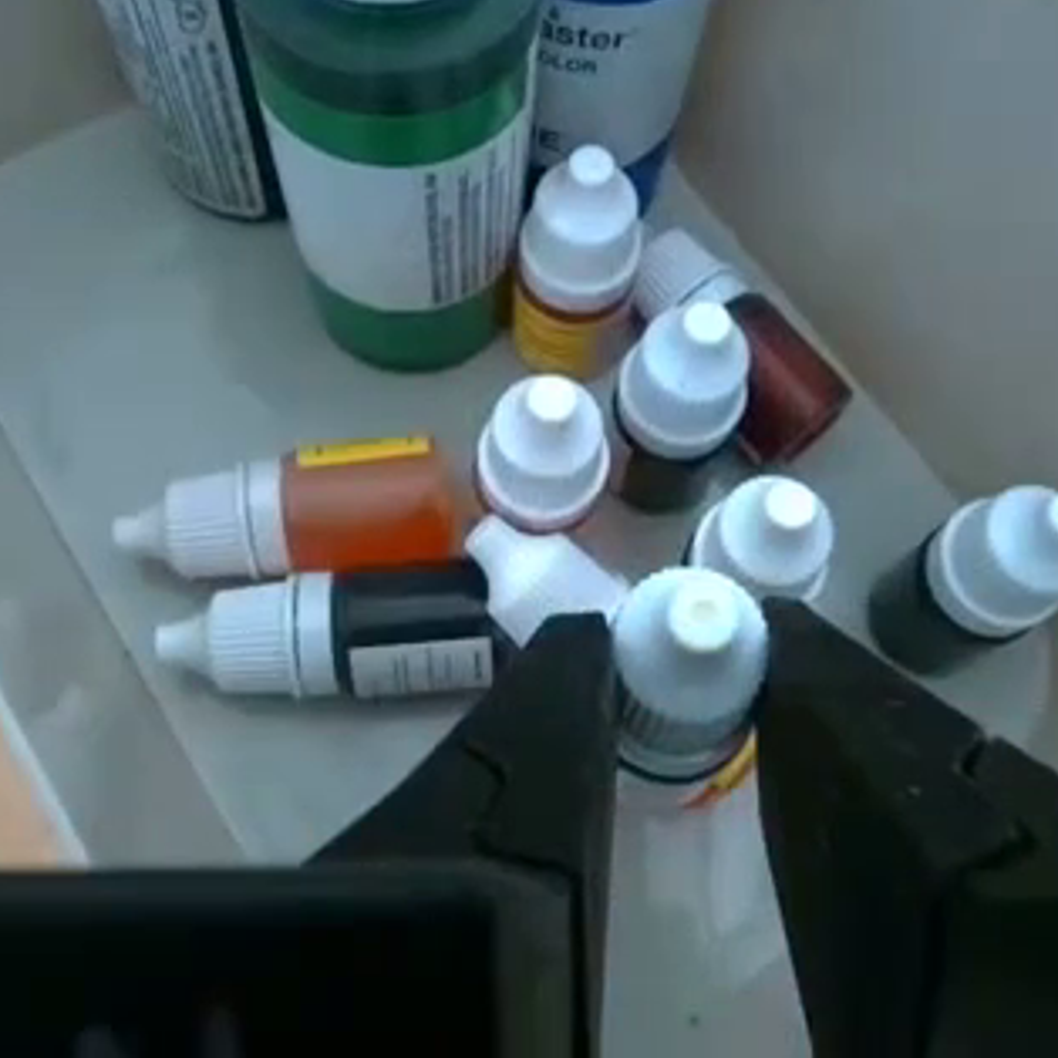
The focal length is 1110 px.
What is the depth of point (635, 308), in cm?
17.7
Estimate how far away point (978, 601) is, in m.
0.14
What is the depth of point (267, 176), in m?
0.18
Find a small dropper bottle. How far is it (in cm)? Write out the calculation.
Pixel: (759, 540)
Edges: (713, 509), (826, 562)
Size in the image = √((826 − 713)² + (562 − 509)²) = 125 px
Actual size ≈ 1.5 cm
Depth = focal length × actual size ÷ size in the image = 1110 × 1.5 ÷ 125 = 13.3 cm
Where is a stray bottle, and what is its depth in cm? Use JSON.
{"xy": [372, 635], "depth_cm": 14.7}
